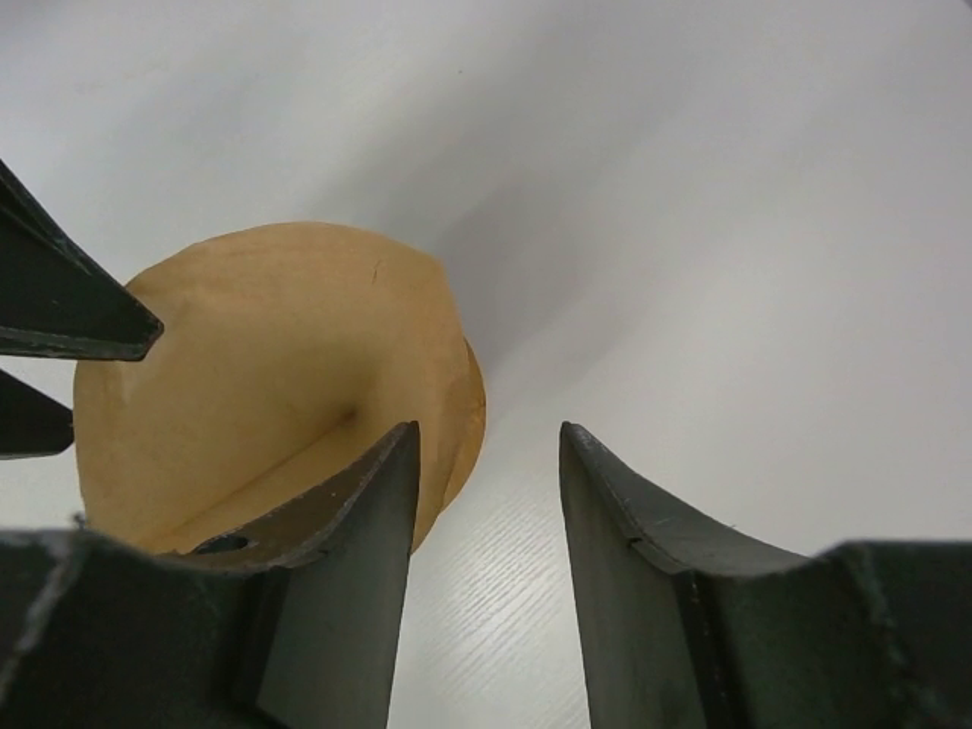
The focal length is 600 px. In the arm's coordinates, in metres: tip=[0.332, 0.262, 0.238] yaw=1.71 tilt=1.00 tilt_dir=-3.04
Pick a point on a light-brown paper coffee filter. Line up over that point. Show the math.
Light-brown paper coffee filter: pixel (251, 375)
Spot straight below the gripper: (475, 434)
Gap right in the picture ≈ -0.071 m
Gap up in the picture ≈ 0.018 m
Picture right, in the arm's axes = (cos(yaw), sin(yaw)) = (cos(1.71), sin(1.71)) = (-0.139, 0.990)
Picture up, in the arm's axes = (-sin(yaw), cos(yaw)) = (-0.990, -0.139)
Move = gap right * picture right + gap up * picture up = -0.071 * (-0.139, 0.990) + 0.018 * (-0.990, -0.139) = (-0.008, -0.073) m
Target = tip + move = (0.332, 0.262) + (-0.008, -0.073) = (0.324, 0.189) m
Length of the move = sqrt((-0.008)^2 + (-0.073)^2) = 0.073 m
Lined up already (within 0.02 m)? 0.073 >= 0.02, so no
